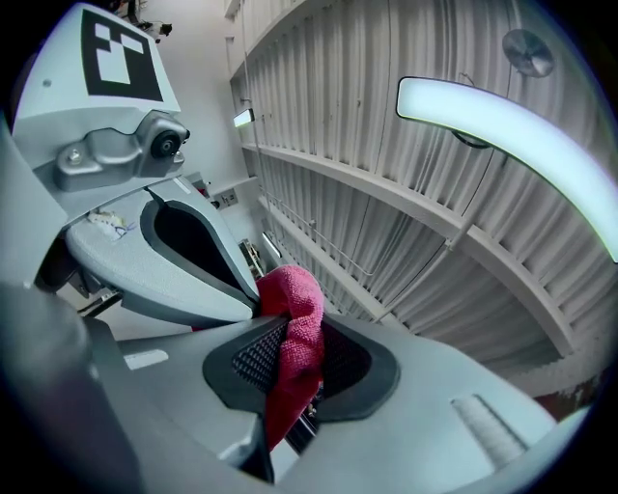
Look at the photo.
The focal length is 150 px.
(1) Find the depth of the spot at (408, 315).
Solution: 1.38 m
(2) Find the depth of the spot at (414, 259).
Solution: 1.08 m
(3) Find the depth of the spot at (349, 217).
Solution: 1.57 m
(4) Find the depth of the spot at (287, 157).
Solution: 1.71 m
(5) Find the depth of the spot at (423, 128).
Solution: 0.60 m
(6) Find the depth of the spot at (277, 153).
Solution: 1.85 m
